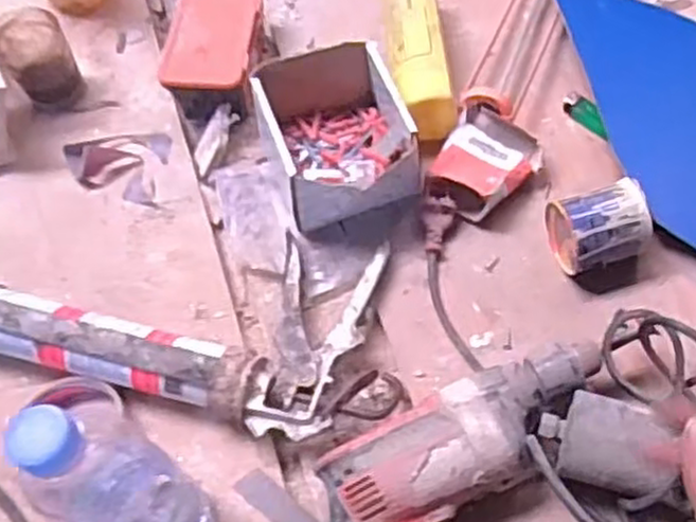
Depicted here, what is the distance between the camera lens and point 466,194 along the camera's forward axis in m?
0.703

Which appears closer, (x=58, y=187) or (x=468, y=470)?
(x=468, y=470)

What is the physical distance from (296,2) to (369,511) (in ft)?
1.831

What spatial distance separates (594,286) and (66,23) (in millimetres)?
607

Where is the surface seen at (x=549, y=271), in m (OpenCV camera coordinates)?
(0.181, 0.010, 0.686)

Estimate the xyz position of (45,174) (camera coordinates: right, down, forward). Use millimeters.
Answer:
(-281, -83, 786)

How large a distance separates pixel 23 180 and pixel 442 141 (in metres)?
0.394

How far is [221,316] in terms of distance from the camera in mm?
710

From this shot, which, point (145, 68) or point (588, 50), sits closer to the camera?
point (588, 50)

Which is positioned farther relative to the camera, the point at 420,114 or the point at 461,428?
the point at 420,114

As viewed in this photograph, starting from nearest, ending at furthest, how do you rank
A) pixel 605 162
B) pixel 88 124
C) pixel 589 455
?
pixel 589 455 → pixel 605 162 → pixel 88 124

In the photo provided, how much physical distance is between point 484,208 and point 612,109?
175 mm

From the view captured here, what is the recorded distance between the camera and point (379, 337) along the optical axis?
682 mm

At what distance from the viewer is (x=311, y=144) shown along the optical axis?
75.4cm

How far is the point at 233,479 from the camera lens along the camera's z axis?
0.641 m

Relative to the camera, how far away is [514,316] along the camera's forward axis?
2.193 feet

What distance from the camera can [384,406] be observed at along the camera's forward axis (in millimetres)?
646

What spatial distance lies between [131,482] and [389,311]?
0.243m

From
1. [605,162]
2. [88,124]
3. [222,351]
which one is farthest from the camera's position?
[88,124]

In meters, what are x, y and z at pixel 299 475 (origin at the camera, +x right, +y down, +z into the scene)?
(-0.036, 0.171, 0.645)

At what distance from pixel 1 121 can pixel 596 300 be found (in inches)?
22.21

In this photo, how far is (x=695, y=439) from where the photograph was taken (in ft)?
1.225

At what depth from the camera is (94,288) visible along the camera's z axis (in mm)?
727
